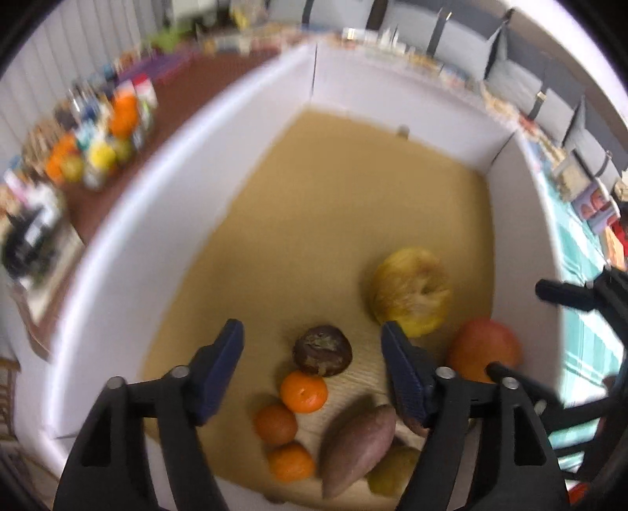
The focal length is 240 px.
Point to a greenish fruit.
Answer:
(392, 468)

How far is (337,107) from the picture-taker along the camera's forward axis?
30.2 centimetres

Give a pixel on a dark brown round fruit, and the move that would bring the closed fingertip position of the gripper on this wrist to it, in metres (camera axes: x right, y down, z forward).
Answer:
(323, 351), offset (0.008, 0.024, 0.018)

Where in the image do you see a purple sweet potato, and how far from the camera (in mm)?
[359, 447], 125 mm

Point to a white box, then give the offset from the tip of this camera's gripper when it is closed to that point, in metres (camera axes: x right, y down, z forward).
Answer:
[117, 244], offset (-0.109, -0.044, -0.026)

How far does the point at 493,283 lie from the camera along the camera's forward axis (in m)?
0.211

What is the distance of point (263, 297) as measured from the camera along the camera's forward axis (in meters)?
0.191

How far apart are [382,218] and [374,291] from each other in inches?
3.52

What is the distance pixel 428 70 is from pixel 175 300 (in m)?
1.059

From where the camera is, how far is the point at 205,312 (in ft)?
0.594

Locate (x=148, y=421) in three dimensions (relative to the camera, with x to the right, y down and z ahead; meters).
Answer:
(-0.139, 0.137, 0.137)

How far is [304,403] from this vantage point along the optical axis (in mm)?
139

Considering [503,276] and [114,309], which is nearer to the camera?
[114,309]

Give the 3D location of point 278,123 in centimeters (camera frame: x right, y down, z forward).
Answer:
(-3.8, -16.0, 25.1)

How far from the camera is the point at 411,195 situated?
248mm

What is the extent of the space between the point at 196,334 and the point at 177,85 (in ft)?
2.269

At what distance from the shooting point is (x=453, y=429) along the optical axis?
4.7cm

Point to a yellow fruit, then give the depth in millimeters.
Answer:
(410,296), 152 millimeters

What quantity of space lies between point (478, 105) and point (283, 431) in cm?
39.7

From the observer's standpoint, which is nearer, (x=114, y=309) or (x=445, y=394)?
(x=445, y=394)

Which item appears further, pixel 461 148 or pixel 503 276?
pixel 461 148

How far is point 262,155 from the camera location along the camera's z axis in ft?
0.824
